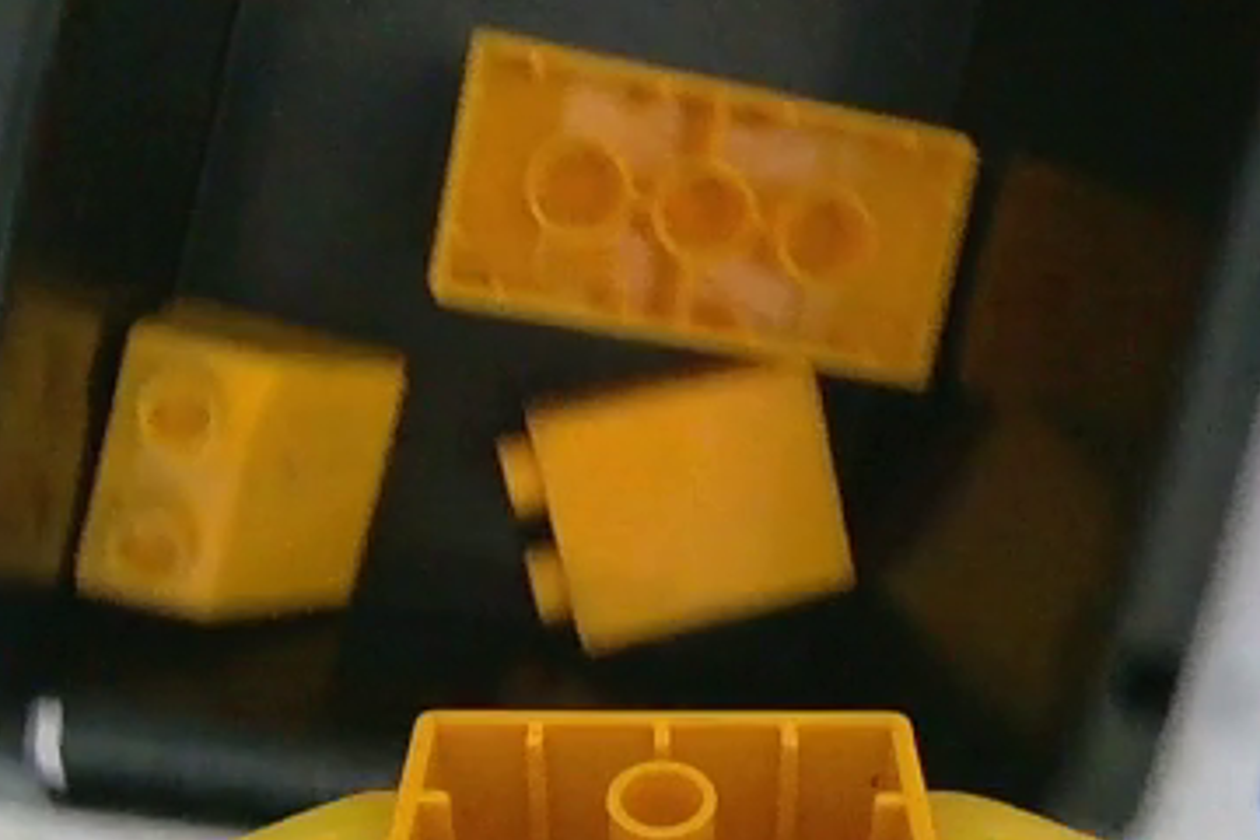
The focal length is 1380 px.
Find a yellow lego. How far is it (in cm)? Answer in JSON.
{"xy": [624, 197], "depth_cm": 16.9}
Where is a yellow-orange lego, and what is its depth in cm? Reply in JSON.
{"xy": [250, 425], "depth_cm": 15.8}
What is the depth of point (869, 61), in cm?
19.2
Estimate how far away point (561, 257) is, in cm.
16.9
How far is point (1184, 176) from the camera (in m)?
0.133
